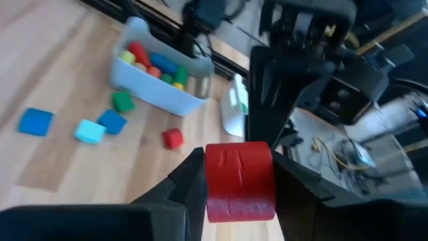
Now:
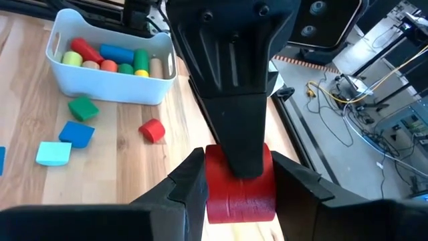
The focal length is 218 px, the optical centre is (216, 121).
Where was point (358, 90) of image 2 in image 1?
[362, 158]
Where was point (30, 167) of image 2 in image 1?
[67, 137]
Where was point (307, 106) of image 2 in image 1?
[308, 158]
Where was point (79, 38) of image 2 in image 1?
[137, 42]
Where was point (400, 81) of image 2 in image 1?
[405, 163]
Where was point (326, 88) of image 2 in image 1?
[331, 147]
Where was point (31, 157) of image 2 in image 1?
[71, 129]
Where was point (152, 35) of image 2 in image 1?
[195, 56]
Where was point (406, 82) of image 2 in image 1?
[411, 166]
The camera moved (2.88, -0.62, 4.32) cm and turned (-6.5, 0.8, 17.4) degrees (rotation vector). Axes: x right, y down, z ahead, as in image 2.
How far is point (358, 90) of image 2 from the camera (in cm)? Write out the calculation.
Same point in image 1: (362, 158)
Lens distortion: small
Corrected for the turn = (362, 158) rotated by (6.5, -0.8, -17.4) degrees = (358, 89)
Shift in y = 89 − 90 = -1 px, too small to triangulate
Estimated depth ≈ 288.7 cm
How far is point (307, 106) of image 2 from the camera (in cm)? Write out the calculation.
Same point in image 1: (308, 158)
Lens distortion: small
Corrected for the turn = (308, 158) rotated by (6.5, -0.8, -17.4) degrees = (307, 105)
Shift in y = 105 − 106 = -1 px, too small to triangulate
Estimated depth ≈ 240.8 cm
